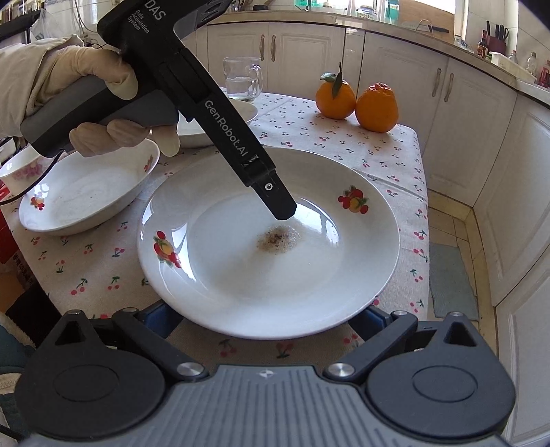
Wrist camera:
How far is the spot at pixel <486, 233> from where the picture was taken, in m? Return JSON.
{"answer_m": 0.812}
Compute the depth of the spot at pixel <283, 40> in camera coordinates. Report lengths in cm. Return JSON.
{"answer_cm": 95.3}
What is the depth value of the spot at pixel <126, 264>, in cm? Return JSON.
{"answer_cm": 18.0}
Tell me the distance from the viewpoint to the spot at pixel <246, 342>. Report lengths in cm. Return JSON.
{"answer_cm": 14.3}
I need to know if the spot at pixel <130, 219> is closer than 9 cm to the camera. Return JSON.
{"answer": false}
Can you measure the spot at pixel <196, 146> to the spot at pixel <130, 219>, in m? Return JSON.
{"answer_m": 0.141}
